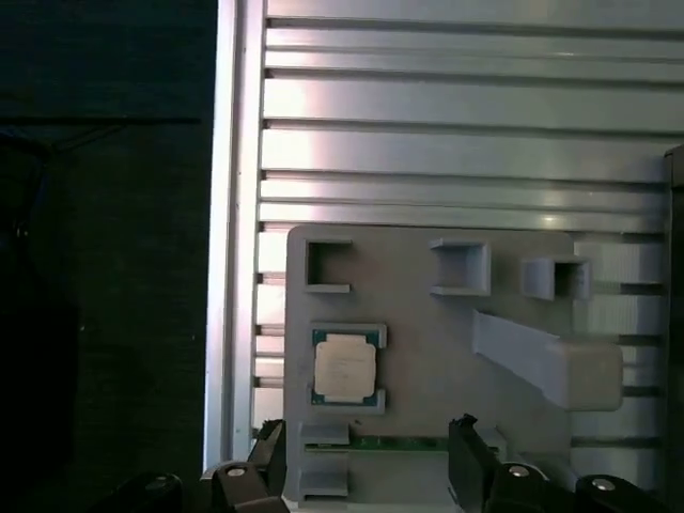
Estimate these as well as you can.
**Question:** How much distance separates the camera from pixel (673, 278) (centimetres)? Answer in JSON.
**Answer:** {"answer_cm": 30.7}

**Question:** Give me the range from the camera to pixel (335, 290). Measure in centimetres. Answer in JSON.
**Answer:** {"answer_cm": 28.1}

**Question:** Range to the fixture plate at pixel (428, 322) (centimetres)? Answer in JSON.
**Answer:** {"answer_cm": 31.9}

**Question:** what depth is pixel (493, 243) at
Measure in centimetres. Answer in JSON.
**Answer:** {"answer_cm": 32.1}

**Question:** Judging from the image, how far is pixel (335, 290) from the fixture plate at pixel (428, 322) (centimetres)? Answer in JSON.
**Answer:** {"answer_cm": 8.4}

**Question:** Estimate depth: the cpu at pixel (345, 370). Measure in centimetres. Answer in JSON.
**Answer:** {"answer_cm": 30.3}

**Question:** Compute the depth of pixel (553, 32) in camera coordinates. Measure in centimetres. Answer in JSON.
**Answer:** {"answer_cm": 32.6}

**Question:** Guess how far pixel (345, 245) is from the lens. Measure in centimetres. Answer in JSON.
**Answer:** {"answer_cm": 32.1}

